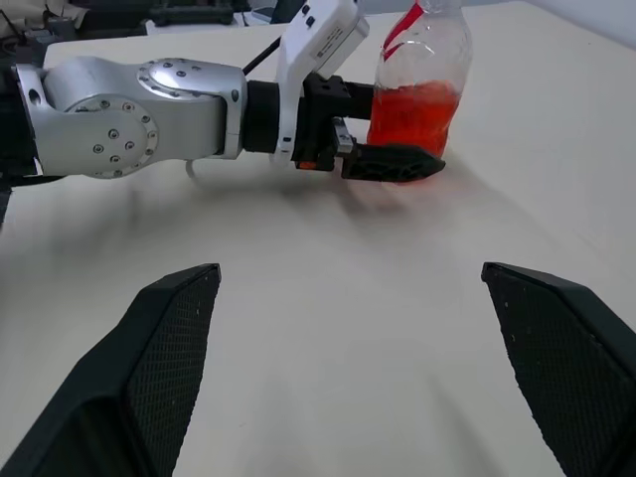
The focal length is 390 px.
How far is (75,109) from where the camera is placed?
0.691 ft

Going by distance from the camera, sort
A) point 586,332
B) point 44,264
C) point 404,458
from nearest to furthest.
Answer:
point 586,332 < point 404,458 < point 44,264

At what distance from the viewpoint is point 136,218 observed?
29.8cm

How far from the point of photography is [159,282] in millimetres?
83

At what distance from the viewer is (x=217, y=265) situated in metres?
0.104

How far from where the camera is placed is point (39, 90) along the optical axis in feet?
0.687

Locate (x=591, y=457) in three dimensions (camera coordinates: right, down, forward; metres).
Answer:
(0.046, 0.037, 0.064)

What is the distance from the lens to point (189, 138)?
0.252m

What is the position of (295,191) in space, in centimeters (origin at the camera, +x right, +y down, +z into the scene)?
(-1.3, -3.6, 32.3)

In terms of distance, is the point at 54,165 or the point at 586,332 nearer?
the point at 586,332

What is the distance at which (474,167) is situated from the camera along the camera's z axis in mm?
350

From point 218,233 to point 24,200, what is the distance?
159 millimetres

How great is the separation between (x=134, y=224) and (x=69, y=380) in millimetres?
258

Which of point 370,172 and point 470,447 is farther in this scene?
point 370,172

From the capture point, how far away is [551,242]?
0.288m

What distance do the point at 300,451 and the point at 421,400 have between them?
0.224ft

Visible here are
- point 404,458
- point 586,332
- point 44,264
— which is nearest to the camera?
point 586,332

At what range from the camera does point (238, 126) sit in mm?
256

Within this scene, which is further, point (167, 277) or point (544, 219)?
point (544, 219)

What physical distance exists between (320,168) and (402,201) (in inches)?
3.09

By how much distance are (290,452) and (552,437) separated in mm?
144

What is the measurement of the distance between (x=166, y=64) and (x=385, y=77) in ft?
0.468

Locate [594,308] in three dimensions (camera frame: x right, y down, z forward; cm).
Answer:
(5.1, 1.3, 7.0)
